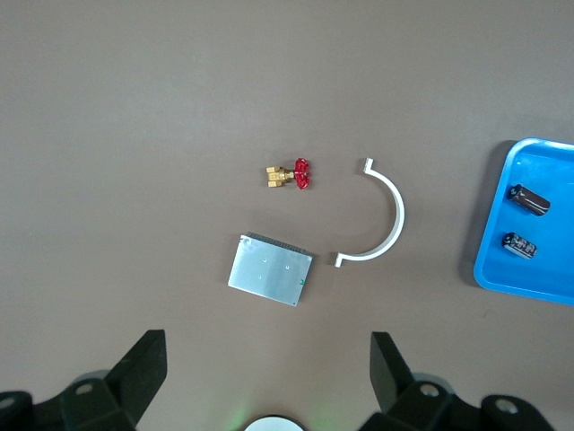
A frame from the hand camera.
depth of the capacitors at (519, 245)
(Unit: inches) Round it. Reply in plain English.
=> The range from the camera to the capacitors at (519, 245) is 23 inches.
The spot at (466, 356) from the capacitors at (519, 245), distance (inches)? Round it. Reply in plain English.
=> The distance from the spot at (466, 356) to the capacitors at (519, 245) is 9 inches.
nearer the camera? the spot at (159, 409) or the spot at (133, 21)
Reply in plain English.
=> In the depth comparison of the spot at (159, 409) and the spot at (133, 21), the closer one is the spot at (133, 21).
how far apart the spot at (159, 409) and the spot at (399, 178)
(Unit: inches) Round it. Reply in plain English.
=> A string stretched from the spot at (159, 409) to the spot at (399, 178) would measure 27 inches.
the camera and the spot at (55, 312) more than 20 inches apart? Yes or no?
=> yes
